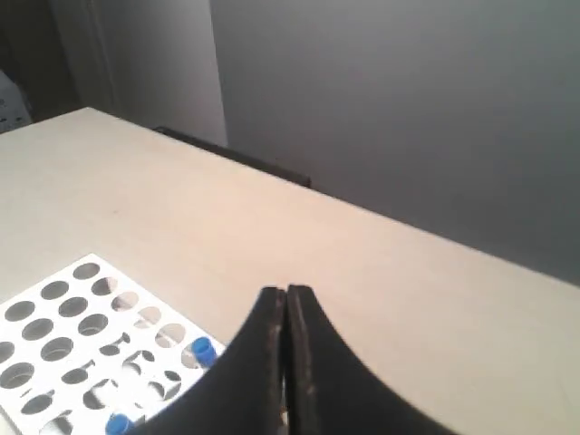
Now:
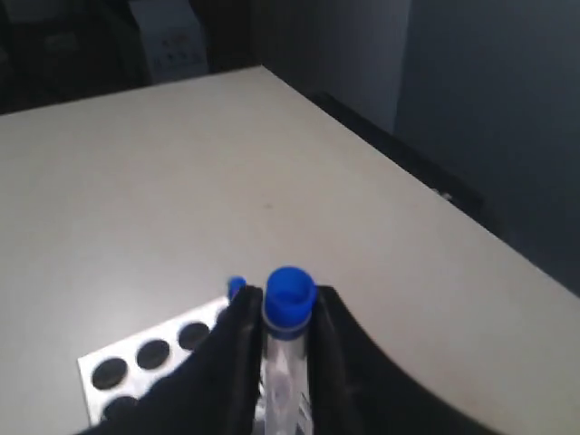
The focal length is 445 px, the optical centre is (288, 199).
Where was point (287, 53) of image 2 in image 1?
[116, 99]
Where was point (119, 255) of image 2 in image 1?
out of view
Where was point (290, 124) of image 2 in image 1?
[125, 148]
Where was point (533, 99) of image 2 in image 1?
[321, 92]
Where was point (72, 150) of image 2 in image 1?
out of view
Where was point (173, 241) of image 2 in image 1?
[28, 264]
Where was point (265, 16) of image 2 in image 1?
[85, 68]
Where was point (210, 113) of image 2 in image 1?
[42, 155]
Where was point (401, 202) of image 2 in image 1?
[233, 185]
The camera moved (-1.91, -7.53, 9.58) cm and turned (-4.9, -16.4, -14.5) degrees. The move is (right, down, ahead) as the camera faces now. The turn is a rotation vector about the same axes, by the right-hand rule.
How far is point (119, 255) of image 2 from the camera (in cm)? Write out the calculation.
Same point in image 1: out of view, so can't triangulate
Depth ≈ 46.3 cm
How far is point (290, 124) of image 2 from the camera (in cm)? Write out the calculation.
Same point in image 1: (125, 148)
Lens distortion: small
Corrected for the turn = (125, 148) rotated by (4.9, 16.4, 14.5) degrees = (278, 91)
Disparity in y = 91 - 124 = -33 px
Pixels from centre = 91 - 199 = -108 px
Depth = (focal length × move down - pixels from centre × move ahead) / disparity = (445 × (-7.53) - (-108) × 9.58) / (-33) = (-3350.85 - (-1034.64)) / (-33) = -2316.21 / (-33) = 70.2 cm
